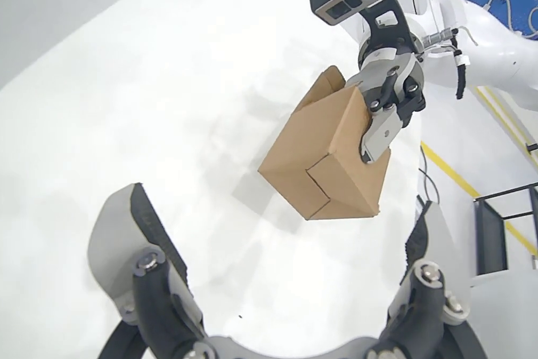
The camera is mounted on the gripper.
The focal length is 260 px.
The carton sits 7.0 in from the camera.
To fit around the carton, the fingers should spread 4.5 in.
